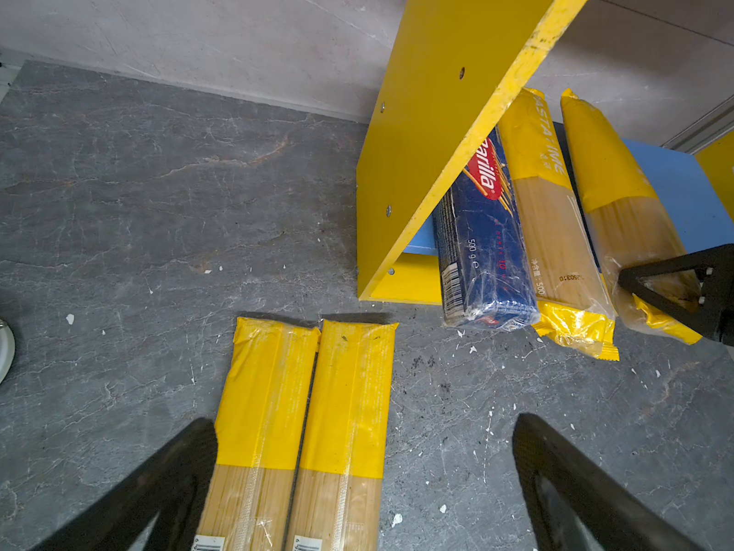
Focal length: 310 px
Input: Find the distance between the surface at 164,174 and the camera. In cm, please. No need to be exact.
Output: 39 cm
Input: If I'm looking through this camera, how far away is the surface at 288,449 in cm? No need to be exact.
Output: 30 cm
Input: How distant is the surface at 509,288 from the surface at 164,174 in cm? No need to be exact.
Output: 42 cm
Input: Calculate the distance from the surface at 70,305 to the surface at 288,449. In cm, please. No need to be exact.
Output: 26 cm
